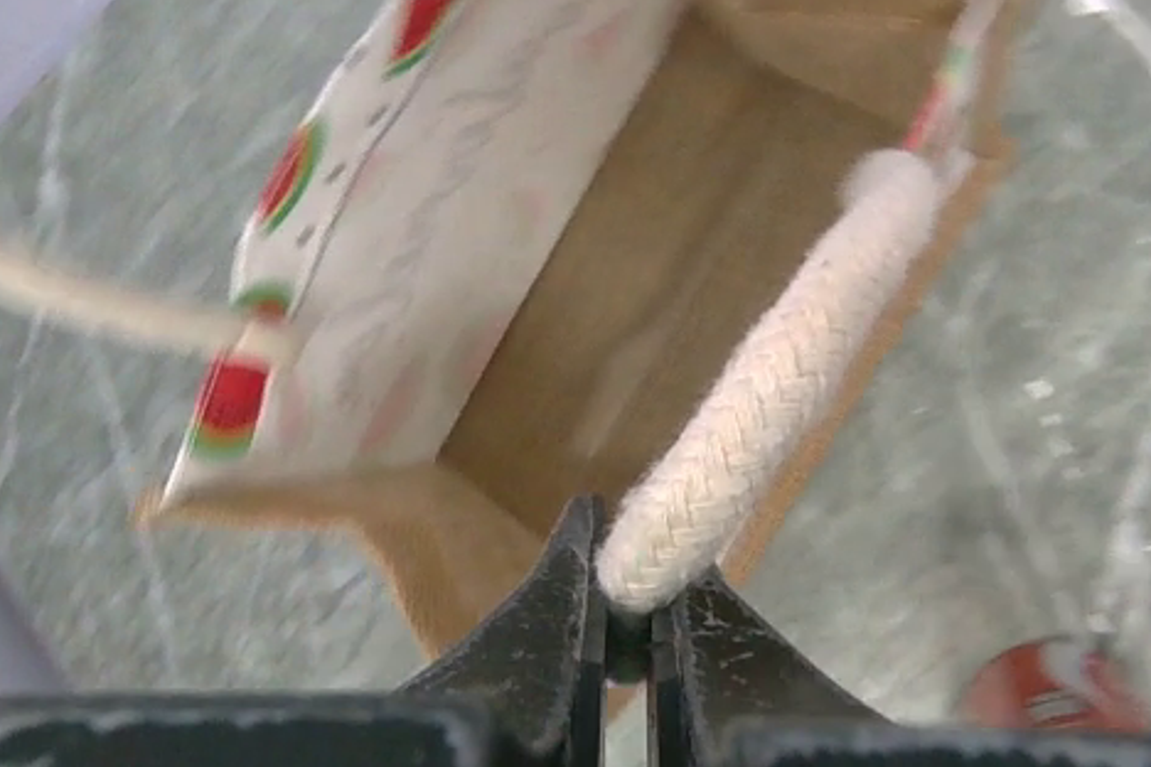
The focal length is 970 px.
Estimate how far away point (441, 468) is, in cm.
37.2
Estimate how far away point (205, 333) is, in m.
0.244
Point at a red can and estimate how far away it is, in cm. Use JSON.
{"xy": [1058, 682], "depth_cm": 30.8}
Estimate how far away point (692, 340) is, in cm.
35.5
